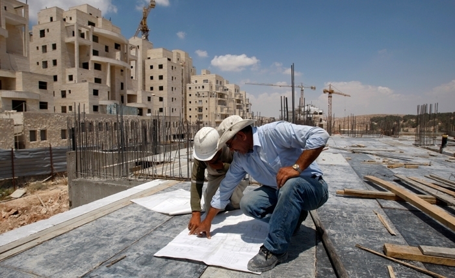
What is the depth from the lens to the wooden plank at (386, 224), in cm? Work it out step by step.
Edge pixels: (375, 211), (394, 235)
Real span across the view ≈ 28.7 cm
Span in pixels = √((394 − 375)² + (235 − 211)²) = 31 px
Focal length ≈ 280 px
Depth = focal length × real span ÷ span in pixels = 280 × 28.7 ÷ 31 = 259.2 cm
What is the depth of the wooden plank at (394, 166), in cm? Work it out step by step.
Edge pixels: (386, 166), (404, 165)
Real span across the view ≈ 38.0 cm
Span in pixels = √((404 − 386)² + (166 − 165)²) = 18 px
Depth = focal length × real span ÷ span in pixels = 280 × 38.0 ÷ 18 = 591.1 cm
